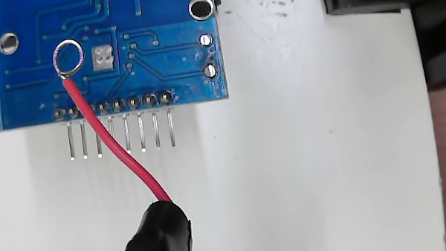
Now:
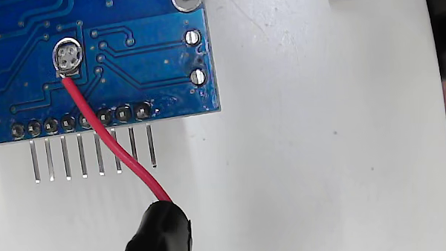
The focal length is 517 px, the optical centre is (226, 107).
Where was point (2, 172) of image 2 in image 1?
[34, 166]
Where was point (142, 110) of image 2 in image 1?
[164, 97]
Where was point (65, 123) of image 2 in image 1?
[101, 107]
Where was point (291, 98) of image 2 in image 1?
[290, 102]
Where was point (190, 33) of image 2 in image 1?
[204, 37]
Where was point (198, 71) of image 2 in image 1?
[210, 66]
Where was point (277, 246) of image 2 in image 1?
[279, 234]
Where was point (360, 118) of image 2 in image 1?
[352, 120]
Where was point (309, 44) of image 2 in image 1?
[307, 55]
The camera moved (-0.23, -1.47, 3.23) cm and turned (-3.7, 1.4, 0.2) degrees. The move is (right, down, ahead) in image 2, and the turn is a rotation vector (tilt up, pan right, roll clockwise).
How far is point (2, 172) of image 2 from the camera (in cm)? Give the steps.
Match in image 1: (34, 166)
Lens distortion: too large to triangulate
Depth ≈ 21.2 cm
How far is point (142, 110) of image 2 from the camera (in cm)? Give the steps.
Match in image 1: (164, 97)
Lens distortion: small
Corrected for the turn = (164, 97) rotated by (3.7, -1.4, -0.2) degrees = (151, 64)
Disparity in y = 64 − 110 = -46 px
Pixels from centre = 64 − 107 = -43 px
Depth = (focal length × move down − pixels from centre × move ahead) / disparity = (517 × (-1.47) − (-43) × 3.23) / (-46) = (-759.99 − (-138.89)) / (-46) = -621.1 / (-46) = 13.5 cm
